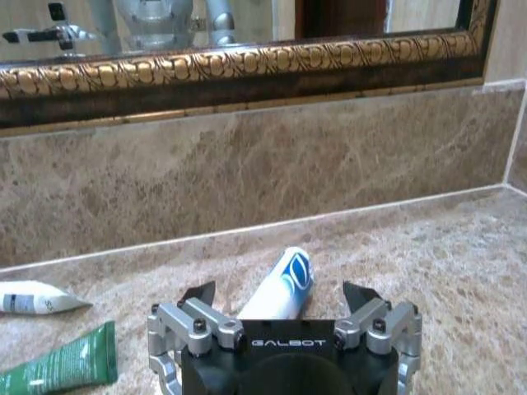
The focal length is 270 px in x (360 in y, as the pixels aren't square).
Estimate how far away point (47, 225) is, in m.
0.332
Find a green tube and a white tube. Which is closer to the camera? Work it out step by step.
Green tube: pixel (62, 362), depth ≈ 20.5 cm
White tube: pixel (280, 285), depth ≈ 22.8 cm
Comparison: 20.5 < 22.8
Closer: green tube
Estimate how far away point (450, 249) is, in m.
0.318
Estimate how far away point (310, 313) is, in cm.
25.8
